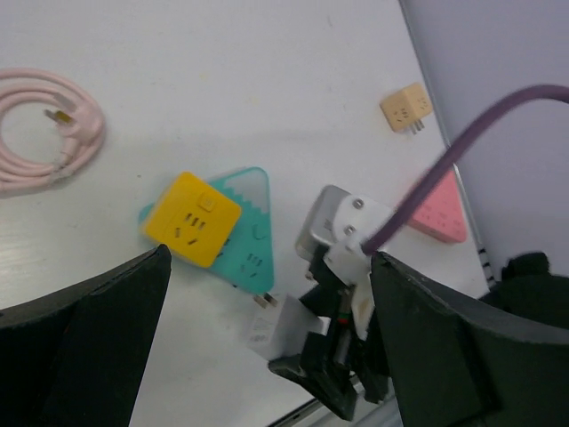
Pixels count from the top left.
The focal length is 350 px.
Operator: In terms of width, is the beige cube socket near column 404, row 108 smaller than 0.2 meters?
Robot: Yep
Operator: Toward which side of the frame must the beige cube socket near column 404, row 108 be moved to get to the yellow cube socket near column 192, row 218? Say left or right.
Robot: Left
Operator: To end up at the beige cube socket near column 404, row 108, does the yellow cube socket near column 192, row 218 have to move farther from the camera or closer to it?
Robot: Farther
